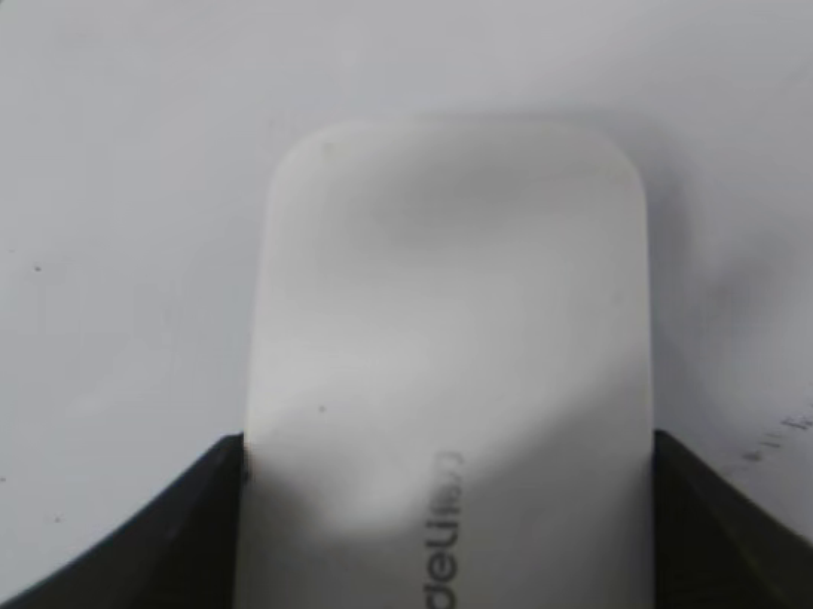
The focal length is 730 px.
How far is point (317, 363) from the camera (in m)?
0.109
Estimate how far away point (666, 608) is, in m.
0.103
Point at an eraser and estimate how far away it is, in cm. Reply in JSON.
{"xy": [449, 403], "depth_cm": 10.8}
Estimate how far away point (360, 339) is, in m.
0.110
